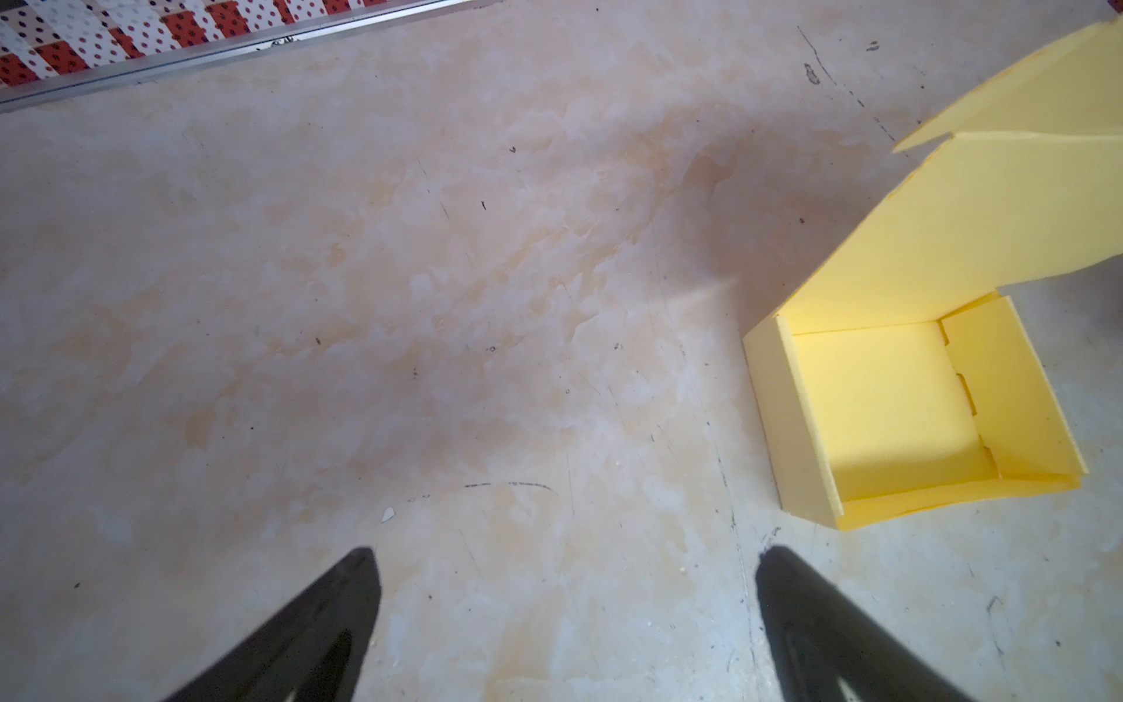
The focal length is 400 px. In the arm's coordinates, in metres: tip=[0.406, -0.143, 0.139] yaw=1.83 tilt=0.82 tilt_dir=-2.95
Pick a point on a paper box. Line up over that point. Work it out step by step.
Paper box: pixel (910, 413)
Spot straight below the gripper: (548, 534)
Offset right in the picture ~ 0.235 m
Offset up in the picture ~ 0.065 m
Picture right, in the arm's axes = (cos(yaw), sin(yaw)) = (cos(1.83), sin(1.83)) = (-0.256, 0.967)
Picture up, in the arm's axes = (-sin(yaw), cos(yaw)) = (-0.967, -0.256)
Move = offset right * picture right + offset up * picture up = 0.235 * (-0.256, 0.967) + 0.065 * (-0.967, -0.256) = (-0.123, 0.211) m
New position = tip + move = (0.406, -0.143) + (-0.123, 0.211) = (0.283, 0.068) m
Distance to move = sqrt((-0.123)**2 + 0.211**2) = 0.244 m
Lined up before moving (within 0.02 m)? 0.244 >= 0.02, so no
